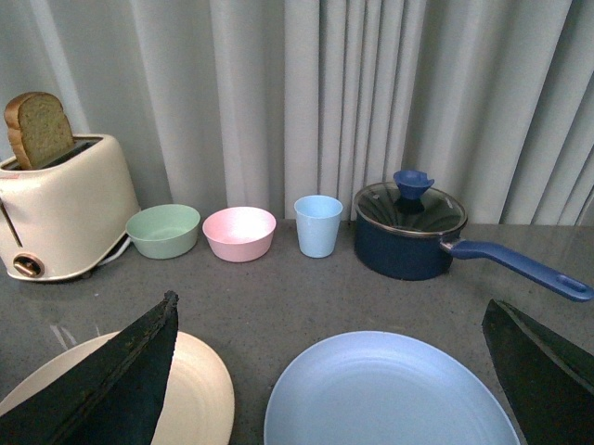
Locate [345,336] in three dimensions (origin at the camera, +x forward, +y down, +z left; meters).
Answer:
(0.418, 0.125, -0.055)

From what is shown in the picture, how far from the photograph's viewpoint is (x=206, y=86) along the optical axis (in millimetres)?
601

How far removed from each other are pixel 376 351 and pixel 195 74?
0.493 m

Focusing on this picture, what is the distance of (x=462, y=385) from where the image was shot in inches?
14.83

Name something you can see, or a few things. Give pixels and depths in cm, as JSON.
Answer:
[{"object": "cream plate", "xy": [200, 394], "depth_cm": 36.5}, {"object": "light blue plate", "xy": [390, 394], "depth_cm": 37.9}]

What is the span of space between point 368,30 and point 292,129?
182mm

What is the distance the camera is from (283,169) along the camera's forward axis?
2.207ft

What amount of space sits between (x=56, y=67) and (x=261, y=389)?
0.556 m

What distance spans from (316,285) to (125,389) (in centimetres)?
46.6

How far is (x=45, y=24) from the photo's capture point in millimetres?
523

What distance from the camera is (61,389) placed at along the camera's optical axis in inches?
2.59

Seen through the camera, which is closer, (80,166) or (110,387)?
(110,387)

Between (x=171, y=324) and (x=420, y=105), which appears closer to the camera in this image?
(x=171, y=324)

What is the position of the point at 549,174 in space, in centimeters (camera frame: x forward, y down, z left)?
(63.5, -9.1, -43.8)

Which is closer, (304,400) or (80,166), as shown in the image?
(304,400)

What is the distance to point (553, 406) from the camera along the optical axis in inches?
3.01

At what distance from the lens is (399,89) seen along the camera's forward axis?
1.858ft

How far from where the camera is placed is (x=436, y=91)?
59.2 cm
